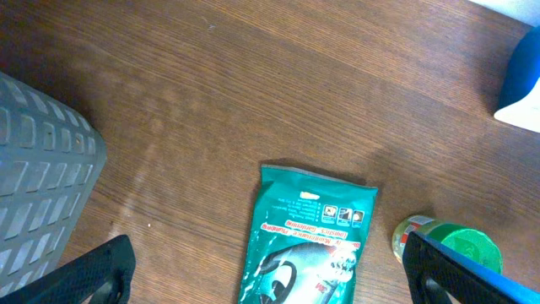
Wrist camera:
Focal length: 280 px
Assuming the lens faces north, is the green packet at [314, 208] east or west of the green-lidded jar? West
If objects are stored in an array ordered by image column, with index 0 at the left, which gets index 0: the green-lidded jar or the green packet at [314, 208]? The green packet
